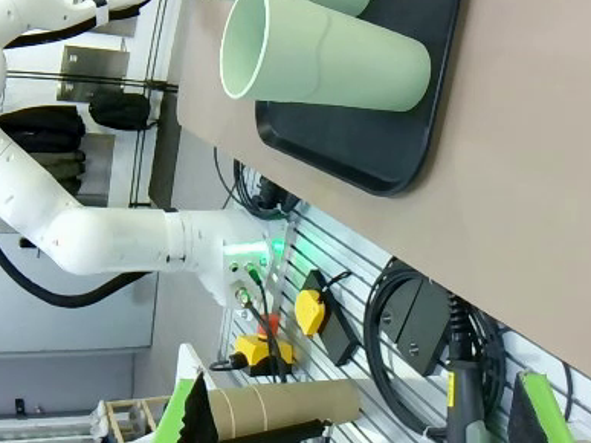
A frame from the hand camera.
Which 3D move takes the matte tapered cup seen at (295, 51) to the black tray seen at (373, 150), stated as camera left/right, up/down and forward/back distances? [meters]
Right: 0.061 m, then down: 0.047 m, then forward: 0.152 m.
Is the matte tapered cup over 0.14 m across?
No.
